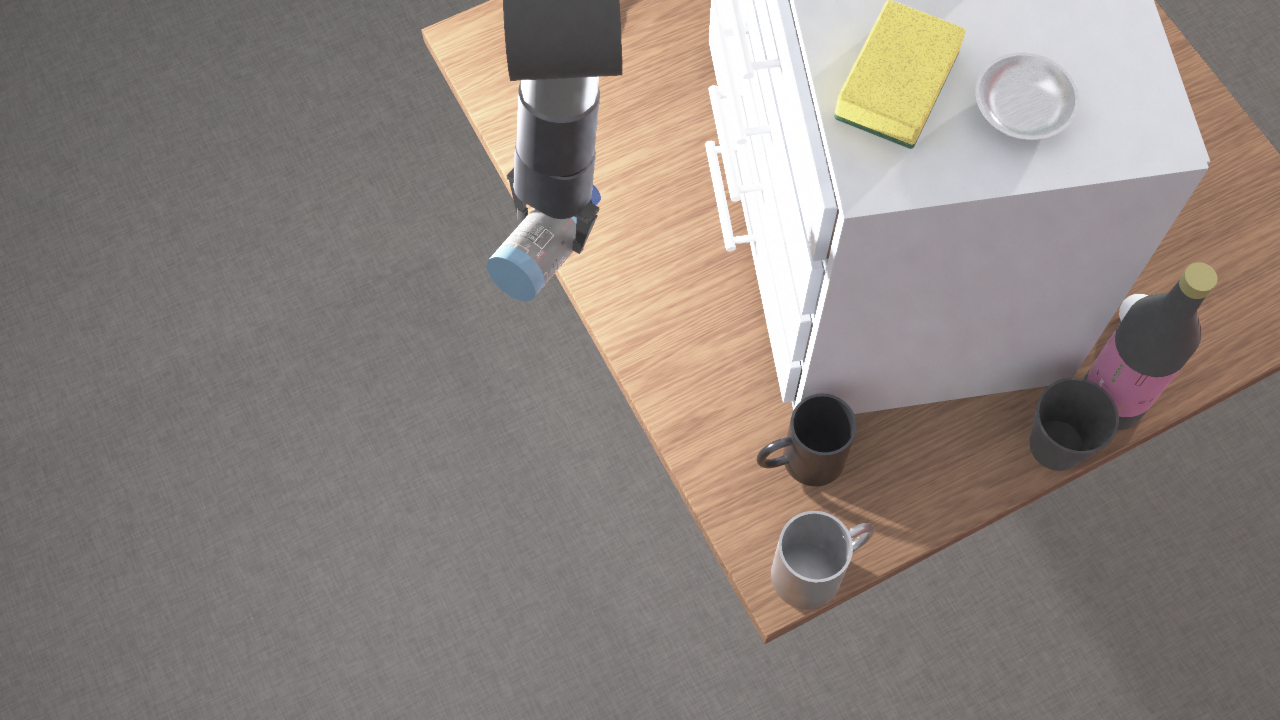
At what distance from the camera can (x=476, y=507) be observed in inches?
101.70

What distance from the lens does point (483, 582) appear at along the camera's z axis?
2531mm

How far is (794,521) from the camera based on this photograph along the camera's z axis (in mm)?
1544

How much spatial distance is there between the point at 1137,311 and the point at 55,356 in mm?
1929

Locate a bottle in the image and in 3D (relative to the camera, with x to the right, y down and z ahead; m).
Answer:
[1152,345], at (0.506, -0.014, 1.510)

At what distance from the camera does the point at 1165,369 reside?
1.533 meters

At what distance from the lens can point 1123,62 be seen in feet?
4.362

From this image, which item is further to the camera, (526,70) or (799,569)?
(799,569)

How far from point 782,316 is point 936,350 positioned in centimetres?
16.3

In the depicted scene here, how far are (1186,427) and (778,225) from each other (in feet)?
4.512

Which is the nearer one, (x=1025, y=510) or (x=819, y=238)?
(x=819, y=238)

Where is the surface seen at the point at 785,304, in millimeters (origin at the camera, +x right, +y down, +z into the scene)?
(150, -57, 1571)

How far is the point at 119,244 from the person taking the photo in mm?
2790

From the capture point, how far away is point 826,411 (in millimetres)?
1636

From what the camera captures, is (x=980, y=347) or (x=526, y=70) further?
(x=980, y=347)

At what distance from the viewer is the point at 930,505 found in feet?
5.430

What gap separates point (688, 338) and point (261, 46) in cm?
156.9

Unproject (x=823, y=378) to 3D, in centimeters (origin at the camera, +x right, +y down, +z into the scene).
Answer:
(19.0, 1.9, 158.7)
